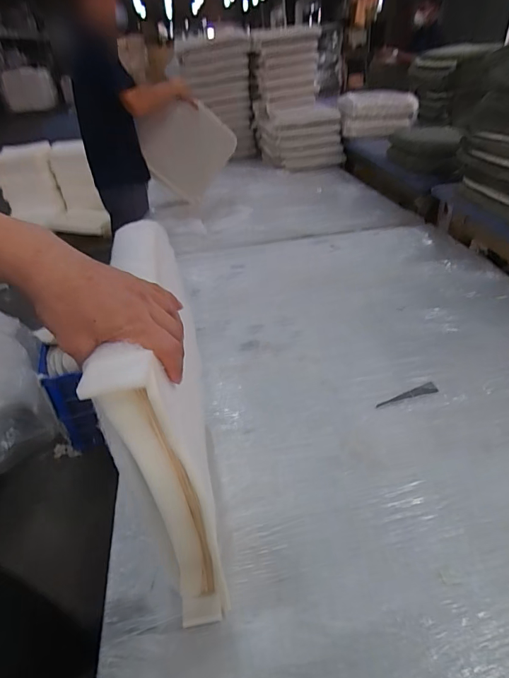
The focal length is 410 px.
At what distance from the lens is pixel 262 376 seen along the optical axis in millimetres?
1018

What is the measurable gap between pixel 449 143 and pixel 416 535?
5.140 ft

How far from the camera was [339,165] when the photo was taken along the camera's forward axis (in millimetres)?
2589

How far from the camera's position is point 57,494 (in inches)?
59.09

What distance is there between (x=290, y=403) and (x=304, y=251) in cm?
83.9

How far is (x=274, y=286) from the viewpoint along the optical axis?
4.641 feet

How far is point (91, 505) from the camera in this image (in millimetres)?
1478

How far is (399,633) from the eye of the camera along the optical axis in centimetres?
55.9

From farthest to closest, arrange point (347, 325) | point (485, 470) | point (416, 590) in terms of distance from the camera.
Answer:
point (347, 325) → point (485, 470) → point (416, 590)

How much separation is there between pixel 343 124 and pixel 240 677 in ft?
8.552

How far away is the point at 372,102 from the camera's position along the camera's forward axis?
2374 millimetres

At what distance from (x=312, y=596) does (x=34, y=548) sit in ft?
3.688

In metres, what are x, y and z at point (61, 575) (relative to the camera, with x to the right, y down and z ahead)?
(-0.619, 0.760, 1.326)

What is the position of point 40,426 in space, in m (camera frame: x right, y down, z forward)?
(-0.786, 0.323, 1.516)

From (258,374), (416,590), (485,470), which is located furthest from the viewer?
(258,374)

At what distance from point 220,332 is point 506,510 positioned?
0.778 m

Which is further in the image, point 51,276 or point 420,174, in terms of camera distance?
point 420,174

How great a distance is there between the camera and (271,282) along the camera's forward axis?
1.436 meters

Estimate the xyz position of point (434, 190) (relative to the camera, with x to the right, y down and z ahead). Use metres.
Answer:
(0.754, -0.624, 1.730)

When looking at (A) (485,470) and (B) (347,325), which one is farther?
(B) (347,325)

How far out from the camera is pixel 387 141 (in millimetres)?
2135

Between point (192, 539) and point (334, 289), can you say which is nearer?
point (192, 539)

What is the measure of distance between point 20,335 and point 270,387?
128.3 centimetres
